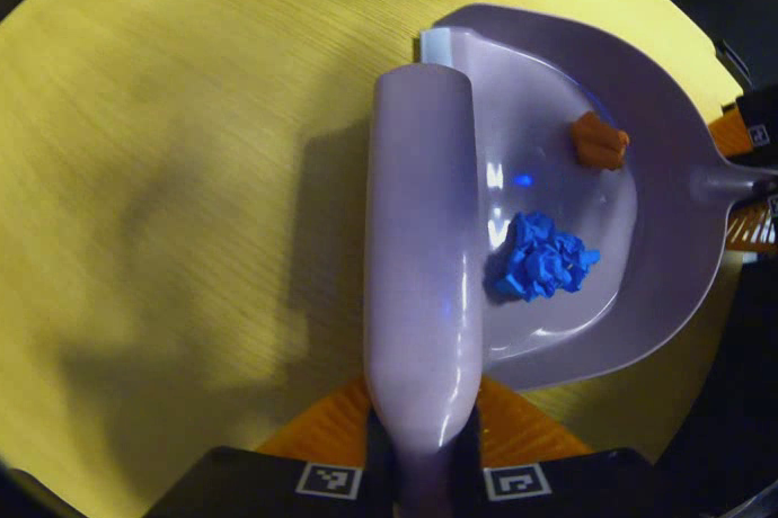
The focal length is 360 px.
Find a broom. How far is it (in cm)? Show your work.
Location: (423, 238)
Edges: (364, 340), (482, 340)
Apparent size = 482 - 364 = 118 px
True size ~ 3.6 cm
Depth = focal length * true size / apparent size = 360 * 3.6 / 118 = 11.0 cm
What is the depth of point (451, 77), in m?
0.13
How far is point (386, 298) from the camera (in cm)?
10.4
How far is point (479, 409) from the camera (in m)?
0.10
